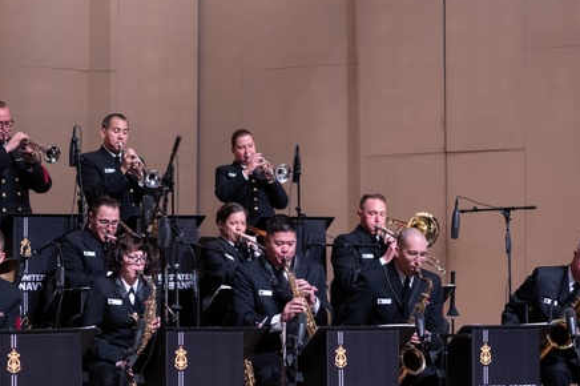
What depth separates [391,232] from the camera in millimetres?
9849

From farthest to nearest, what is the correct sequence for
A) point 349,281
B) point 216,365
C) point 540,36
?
point 540,36 → point 349,281 → point 216,365

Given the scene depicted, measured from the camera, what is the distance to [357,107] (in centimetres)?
1230

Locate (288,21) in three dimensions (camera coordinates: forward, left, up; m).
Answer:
(12.52, 0.02, 1.41)

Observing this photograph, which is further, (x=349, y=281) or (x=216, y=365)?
(x=349, y=281)

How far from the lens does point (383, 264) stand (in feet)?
28.4

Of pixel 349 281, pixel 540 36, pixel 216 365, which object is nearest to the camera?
pixel 216 365

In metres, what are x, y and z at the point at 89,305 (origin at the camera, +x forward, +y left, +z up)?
(7.79, 1.03, -0.58)

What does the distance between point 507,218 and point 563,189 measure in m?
1.97

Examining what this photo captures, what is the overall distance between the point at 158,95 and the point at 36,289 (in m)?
4.29

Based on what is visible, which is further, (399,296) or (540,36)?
(540,36)

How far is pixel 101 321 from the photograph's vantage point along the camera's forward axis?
25.6 feet

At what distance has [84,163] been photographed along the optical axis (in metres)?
9.34

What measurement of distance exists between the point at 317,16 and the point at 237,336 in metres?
5.52

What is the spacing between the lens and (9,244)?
353 inches

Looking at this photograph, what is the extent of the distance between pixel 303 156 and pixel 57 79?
213 centimetres

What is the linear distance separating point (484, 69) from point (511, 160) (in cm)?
75

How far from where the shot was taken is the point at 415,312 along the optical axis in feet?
27.8

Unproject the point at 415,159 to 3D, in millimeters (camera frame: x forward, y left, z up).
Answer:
(12075, -995, 269)

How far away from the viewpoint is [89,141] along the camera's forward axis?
495 inches

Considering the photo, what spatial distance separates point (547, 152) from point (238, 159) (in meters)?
3.04

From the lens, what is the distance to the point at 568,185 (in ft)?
37.9

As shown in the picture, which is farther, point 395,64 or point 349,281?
point 395,64
